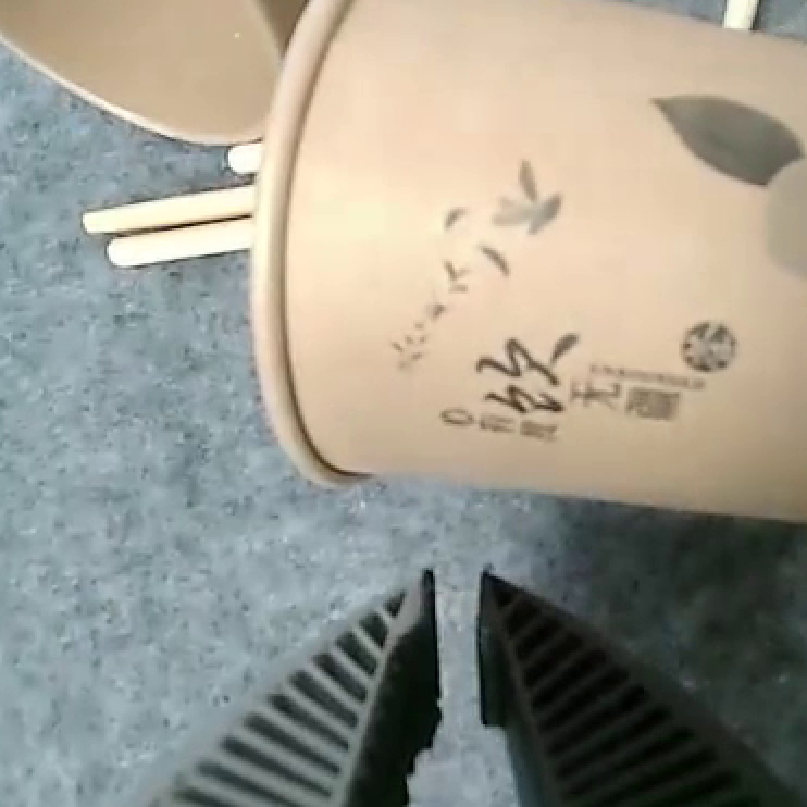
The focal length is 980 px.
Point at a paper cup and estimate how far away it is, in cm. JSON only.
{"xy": [699, 251], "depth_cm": 9.1}
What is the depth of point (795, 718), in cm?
13.6
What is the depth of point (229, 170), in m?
0.184
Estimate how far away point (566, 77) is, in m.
0.094
